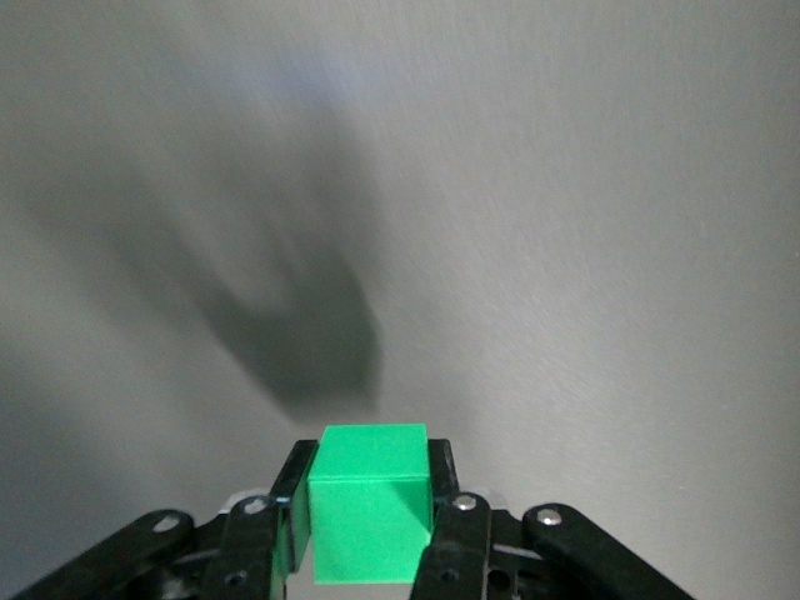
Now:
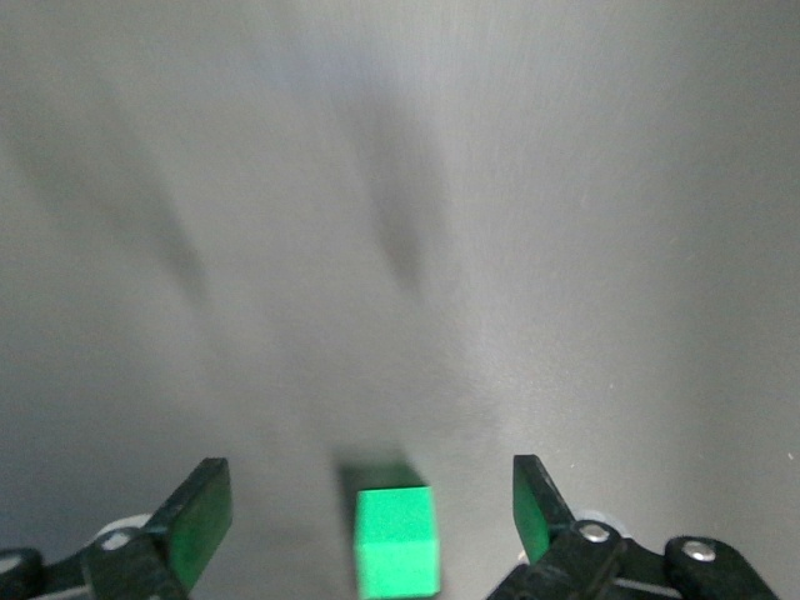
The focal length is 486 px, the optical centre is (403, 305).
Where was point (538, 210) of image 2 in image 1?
[652, 240]
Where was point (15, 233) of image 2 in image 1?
[49, 338]
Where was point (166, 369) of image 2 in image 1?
[242, 458]
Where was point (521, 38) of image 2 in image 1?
[641, 45]
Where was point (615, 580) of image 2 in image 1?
on the gripper
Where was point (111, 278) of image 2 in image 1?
[169, 372]
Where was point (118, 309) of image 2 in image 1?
[180, 404]
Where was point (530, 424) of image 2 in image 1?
[636, 456]
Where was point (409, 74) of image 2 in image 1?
[508, 102]
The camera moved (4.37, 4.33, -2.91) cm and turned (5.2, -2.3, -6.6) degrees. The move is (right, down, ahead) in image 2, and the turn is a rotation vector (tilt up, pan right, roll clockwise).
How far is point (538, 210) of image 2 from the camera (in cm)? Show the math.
Same point in image 1: (652, 240)
Lens distortion: small
Corrected for the turn = (652, 240) rotated by (-5.2, 2.3, 6.6) degrees = (679, 314)
Shift in x = 679 - 538 = 141 px
Pixels from centre = 679 - 403 = 276 px
Depth = (focal length * move right - pixels from centre * move ahead) / shift = (486 * 4.37 - 276 * (-2.91)) / 141 = (2123.82 - (-803.16)) / 141 = 2926.98 / 141 = 20.8 cm
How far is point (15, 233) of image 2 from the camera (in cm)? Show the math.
Same point in image 1: (49, 338)
Lens distortion: small
Corrected for the turn = (49, 338) rotated by (-5.2, 2.3, 6.6) degrees = (72, 342)
Shift in y = 342 - 233 = 109 px
Pixels from centre = 342 - 305 = 37 px
Depth = (focal length * move down - pixels from centre * move ahead) / shift = (486 * 4.33 - 37 * (-2.91)) / 109 = (2104.38 - (-107.67)) / 109 = 2212.05 / 109 = 20.3 cm
